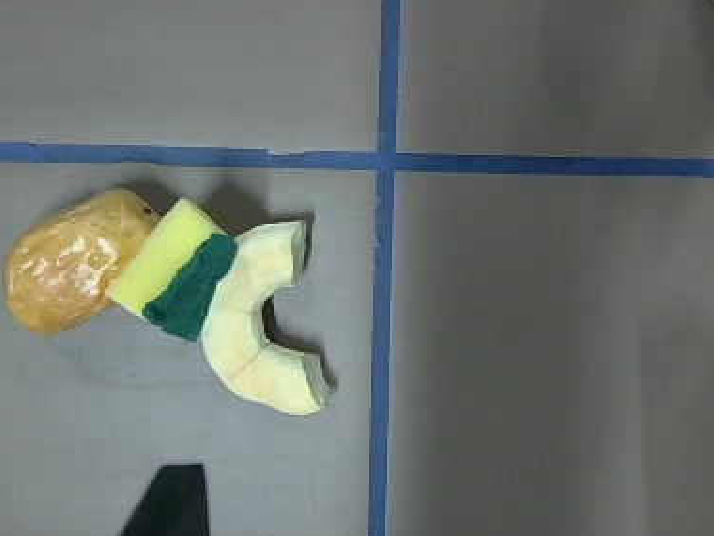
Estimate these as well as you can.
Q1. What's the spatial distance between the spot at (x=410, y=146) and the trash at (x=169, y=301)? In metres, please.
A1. Looks like 0.149 metres.

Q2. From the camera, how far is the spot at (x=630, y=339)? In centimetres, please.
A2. Around 48.1 centimetres.

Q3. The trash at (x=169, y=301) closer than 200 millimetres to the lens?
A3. No.

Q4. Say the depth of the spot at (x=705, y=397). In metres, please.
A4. About 0.484 metres.

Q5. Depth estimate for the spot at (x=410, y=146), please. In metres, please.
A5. It's about 0.471 metres away.

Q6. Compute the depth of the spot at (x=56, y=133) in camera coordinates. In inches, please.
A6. Roughly 18.8 inches.

